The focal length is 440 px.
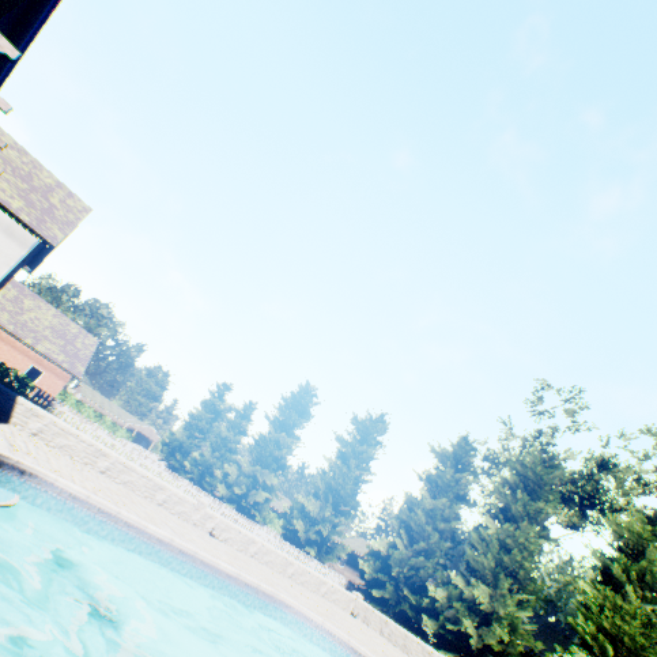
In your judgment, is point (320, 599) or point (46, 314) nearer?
point (320, 599)

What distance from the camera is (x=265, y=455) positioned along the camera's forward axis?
3582cm

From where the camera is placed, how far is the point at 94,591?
954 cm

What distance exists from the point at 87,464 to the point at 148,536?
5.04 meters

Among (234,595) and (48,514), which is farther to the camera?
(234,595)

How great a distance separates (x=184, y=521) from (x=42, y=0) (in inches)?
648

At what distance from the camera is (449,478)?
2606 centimetres

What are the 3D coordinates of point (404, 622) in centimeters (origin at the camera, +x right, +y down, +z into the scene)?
(409, 1609, 2290)

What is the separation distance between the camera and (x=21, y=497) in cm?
869

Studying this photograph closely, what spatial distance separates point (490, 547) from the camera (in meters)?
21.1

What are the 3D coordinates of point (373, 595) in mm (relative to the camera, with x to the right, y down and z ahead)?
(2518, 15406, 24161)

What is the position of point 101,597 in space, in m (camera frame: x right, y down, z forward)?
(-5.42, 6.44, 9.63)

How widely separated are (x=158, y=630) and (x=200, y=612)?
1.15 m

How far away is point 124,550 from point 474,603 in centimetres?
1747

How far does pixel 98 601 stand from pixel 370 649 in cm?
878

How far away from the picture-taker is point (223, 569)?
11.7m

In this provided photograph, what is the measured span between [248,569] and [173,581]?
3833mm

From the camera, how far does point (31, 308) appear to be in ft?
129

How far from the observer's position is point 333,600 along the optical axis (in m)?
20.7

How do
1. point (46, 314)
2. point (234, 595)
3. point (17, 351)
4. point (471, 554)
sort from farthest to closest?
point (46, 314)
point (17, 351)
point (471, 554)
point (234, 595)

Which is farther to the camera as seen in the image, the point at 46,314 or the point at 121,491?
the point at 46,314

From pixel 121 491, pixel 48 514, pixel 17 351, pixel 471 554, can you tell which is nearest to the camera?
pixel 48 514

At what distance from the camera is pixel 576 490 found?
3608cm
